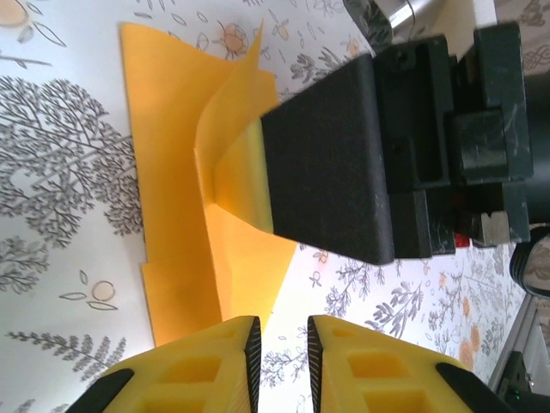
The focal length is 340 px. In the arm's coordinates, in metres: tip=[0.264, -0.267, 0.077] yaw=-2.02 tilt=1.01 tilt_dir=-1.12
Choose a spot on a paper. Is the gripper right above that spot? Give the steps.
Paper: at (176, 172)
Spot straight below the gripper: (175, 321)
Gap right in the picture ~ -0.006 m
Gap up in the picture ~ 0.064 m
Picture right, in the arm's axes = (cos(yaw), sin(yaw)) = (cos(-2.02), sin(-2.02)) = (-0.434, -0.901)
Picture up, in the arm's axes = (-sin(yaw), cos(yaw)) = (0.901, -0.434)
Move = gap right * picture right + gap up * picture up = -0.006 * (-0.434, -0.901) + 0.064 * (0.901, -0.434) = (0.060, -0.022) m
Goal = tip + move = (0.264, -0.267) + (0.060, -0.022) = (0.324, -0.289) m
Distance to move = sqrt(0.060**2 + (-0.022)**2) = 0.064 m
Lined up (within 0.02 m)? 0.064 >= 0.02, so no
